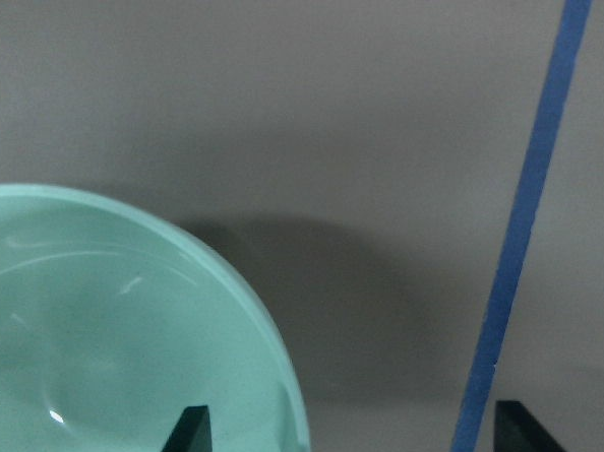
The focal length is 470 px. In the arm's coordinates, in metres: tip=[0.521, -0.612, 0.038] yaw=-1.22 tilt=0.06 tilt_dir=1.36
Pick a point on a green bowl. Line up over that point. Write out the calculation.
Green bowl: at (121, 325)
Going straight down, the gripper lands at: (347, 376)
Offset right in the image ≈ -0.091 m
Offset up in the image ≈ 0.026 m
Image right, in the arm's axes = (cos(yaw), sin(yaw)) = (cos(-1.22), sin(-1.22)) = (0.344, -0.939)
Image up, in the arm's axes = (-sin(yaw), cos(yaw)) = (0.939, 0.344)
Move = offset right · image right + offset up · image up = -0.091 · (0.344, -0.939) + 0.026 · (0.939, 0.344) = (-0.007, 0.094) m
Target = tip + move = (0.521, -0.612) + (-0.007, 0.094) = (0.514, -0.518) m
Distance to move = √((-0.007)² + 0.094²) = 0.094 m
Lined up before the move (within 0.02 m)? 0.094 ≥ 0.02, so no
